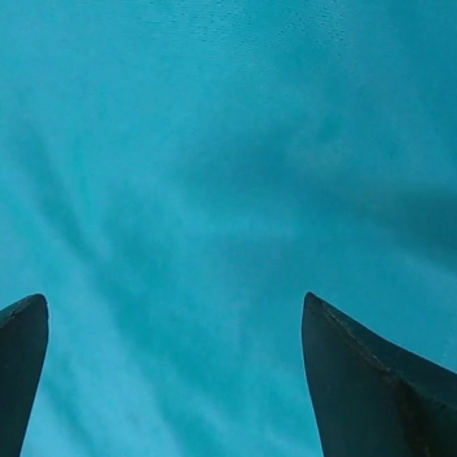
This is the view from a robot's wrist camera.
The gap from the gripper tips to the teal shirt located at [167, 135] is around 0.085 m.
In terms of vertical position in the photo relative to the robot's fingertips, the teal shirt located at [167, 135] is further up.
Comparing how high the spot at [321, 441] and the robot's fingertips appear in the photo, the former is lower.
